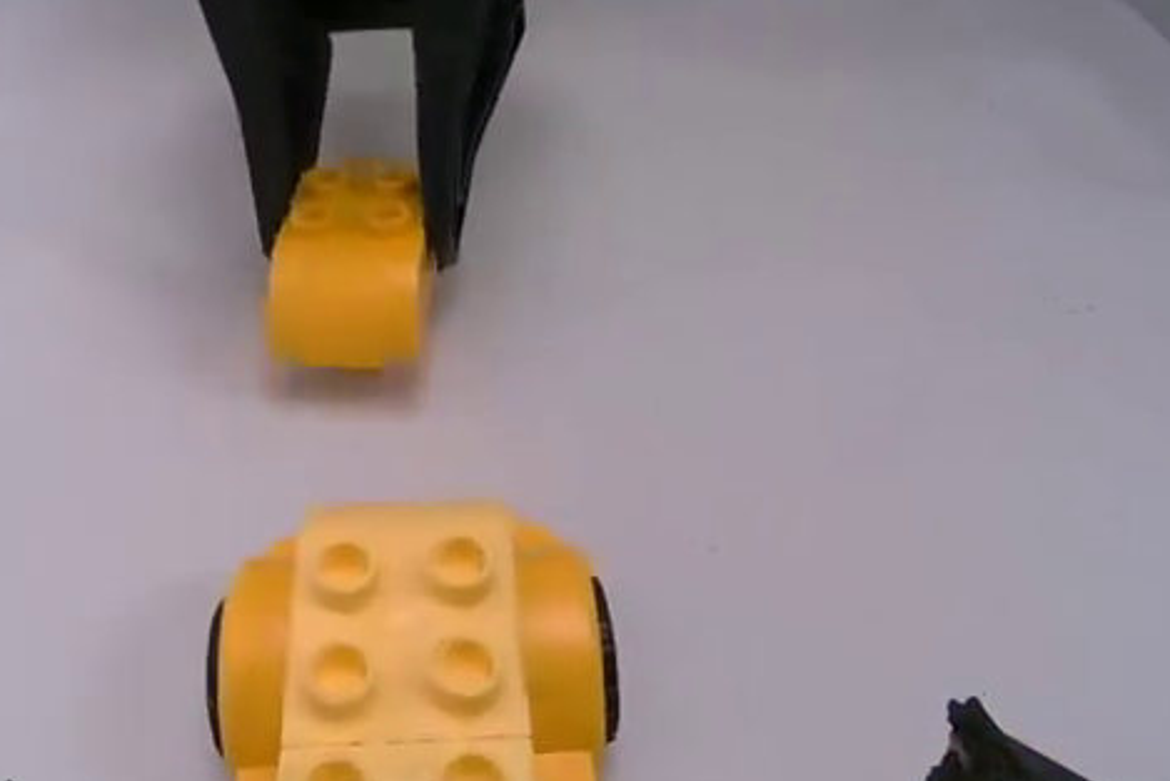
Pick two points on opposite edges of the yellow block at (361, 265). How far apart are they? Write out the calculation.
True span ≈ 3.3 cm
Edges: (274, 259), (430, 271)
Span in pixels = √((430 − 274)² + (271 − 259)²) = 156 px
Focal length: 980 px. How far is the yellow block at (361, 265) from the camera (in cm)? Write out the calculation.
Distance = focal length × true span / span in pixels = 980 × 3.3 / 156 = 20.7 cm
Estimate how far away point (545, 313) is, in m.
0.24
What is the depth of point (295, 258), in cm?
20.6
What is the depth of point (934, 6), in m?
0.34
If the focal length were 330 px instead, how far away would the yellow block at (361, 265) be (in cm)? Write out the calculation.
Distance = focal length × true span / span in pixels = 330 × 3.3 / 156 = 7.0 cm
